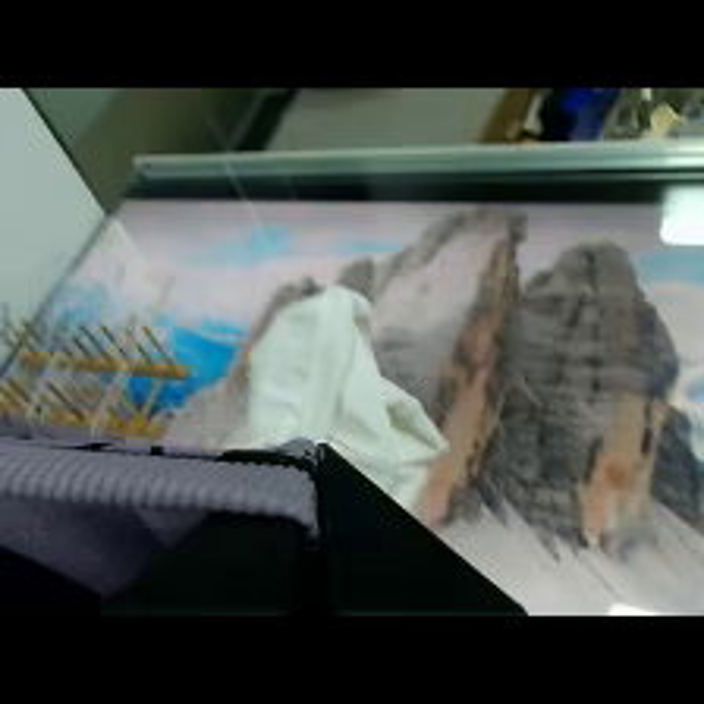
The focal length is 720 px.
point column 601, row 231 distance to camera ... 78.9 centimetres
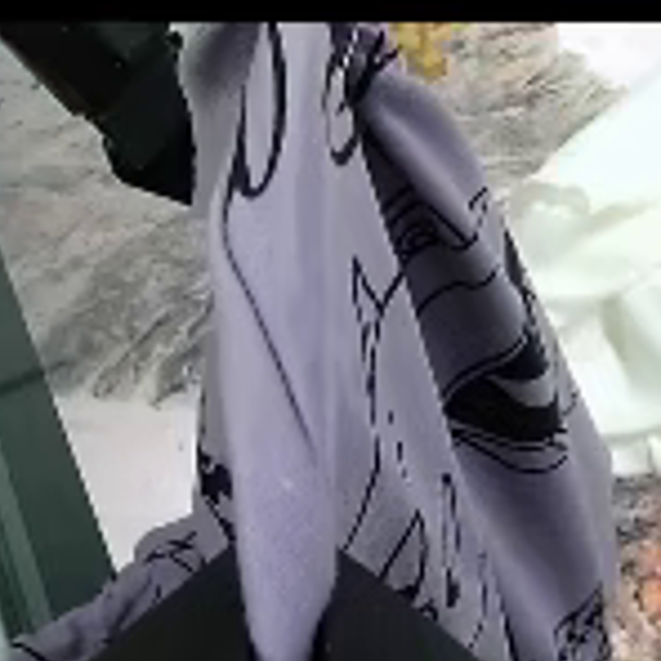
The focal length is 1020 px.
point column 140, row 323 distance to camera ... 70.3 centimetres
